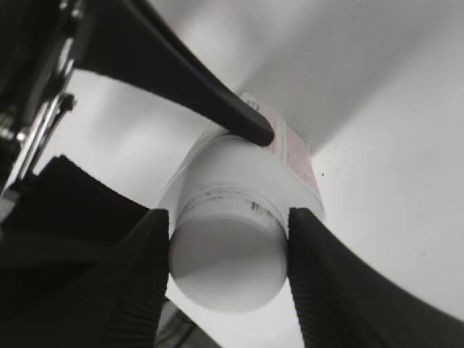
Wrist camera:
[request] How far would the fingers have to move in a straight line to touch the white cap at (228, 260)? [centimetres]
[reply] Something like 1.4 cm.
